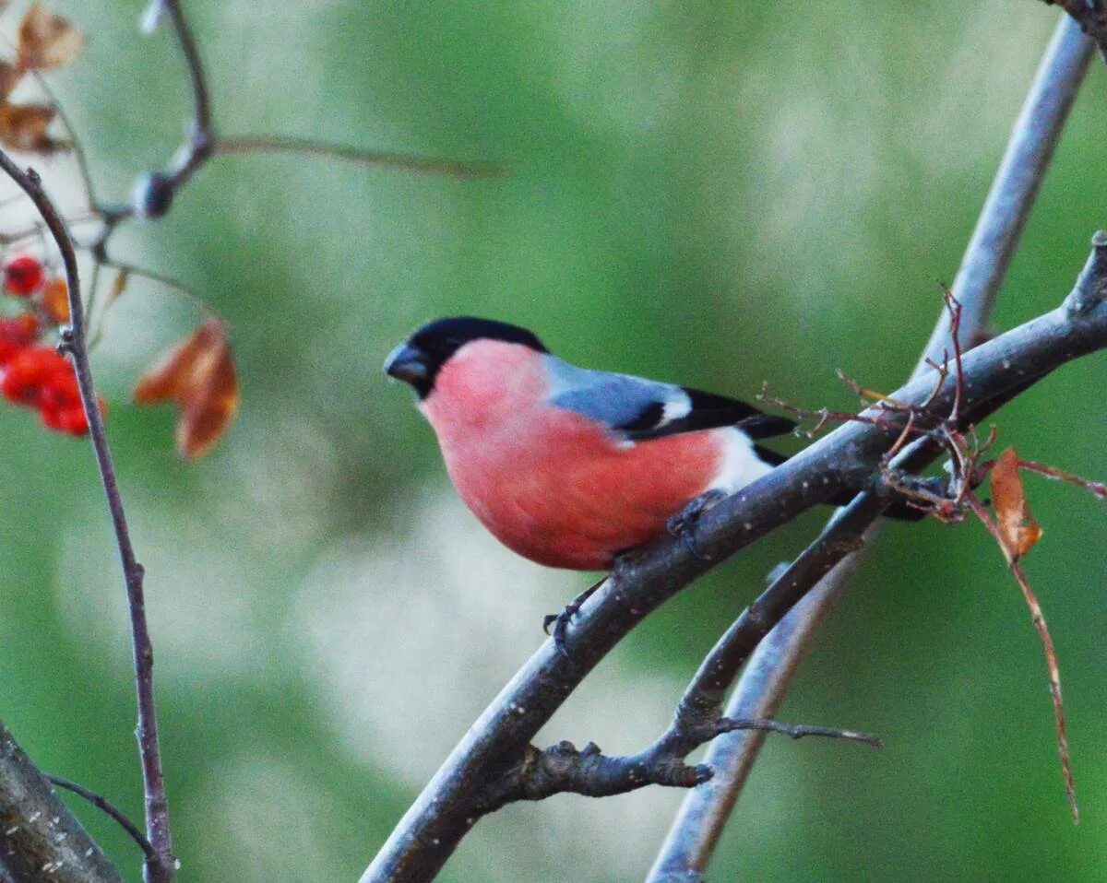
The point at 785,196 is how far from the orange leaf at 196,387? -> About 193 mm.
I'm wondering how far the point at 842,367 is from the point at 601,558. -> About 134 mm.
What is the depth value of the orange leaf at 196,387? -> About 545 mm.
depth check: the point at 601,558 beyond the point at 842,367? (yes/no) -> No.
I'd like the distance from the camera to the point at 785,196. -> About 632 mm.
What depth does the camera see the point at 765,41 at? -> About 651 mm.
